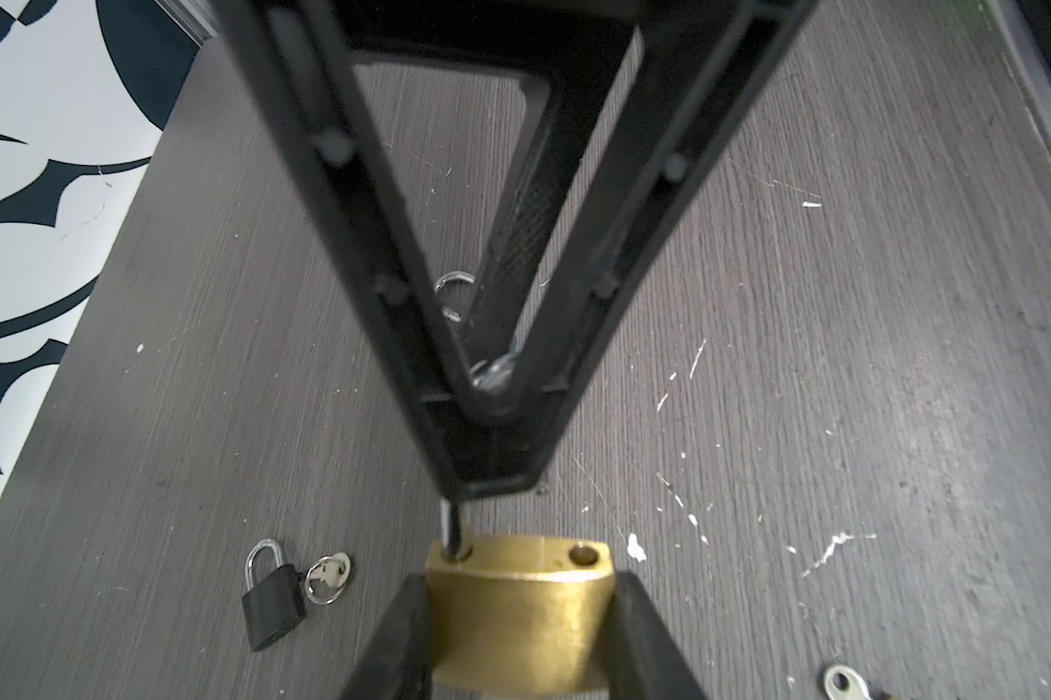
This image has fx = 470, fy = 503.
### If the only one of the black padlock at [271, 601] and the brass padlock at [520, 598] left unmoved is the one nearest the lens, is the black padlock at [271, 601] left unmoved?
no

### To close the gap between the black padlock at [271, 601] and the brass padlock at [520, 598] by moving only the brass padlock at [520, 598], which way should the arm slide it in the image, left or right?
left

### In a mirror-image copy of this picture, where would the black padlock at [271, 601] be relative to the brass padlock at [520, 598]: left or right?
right

